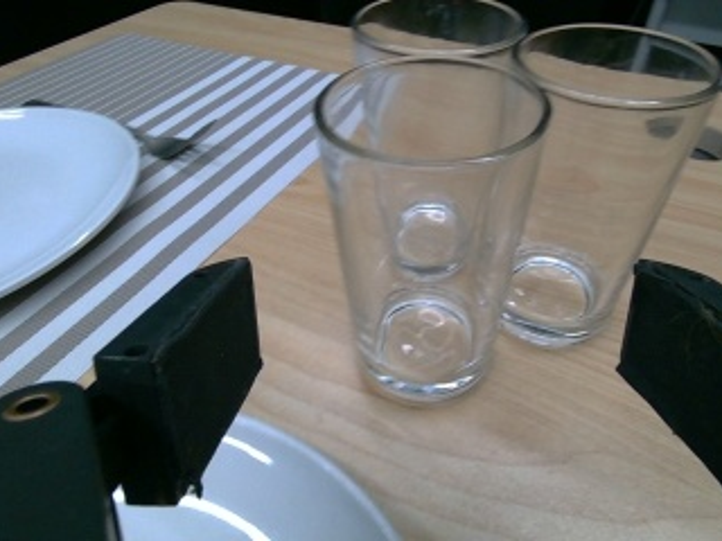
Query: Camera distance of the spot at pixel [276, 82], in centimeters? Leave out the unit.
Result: 40.1
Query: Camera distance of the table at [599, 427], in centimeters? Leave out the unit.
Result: 17.4
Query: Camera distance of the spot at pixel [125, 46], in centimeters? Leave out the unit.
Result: 47.6
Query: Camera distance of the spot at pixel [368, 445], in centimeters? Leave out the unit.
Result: 17.8
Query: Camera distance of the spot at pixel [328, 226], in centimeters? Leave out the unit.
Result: 26.8
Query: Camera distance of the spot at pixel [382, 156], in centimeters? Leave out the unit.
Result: 11.1
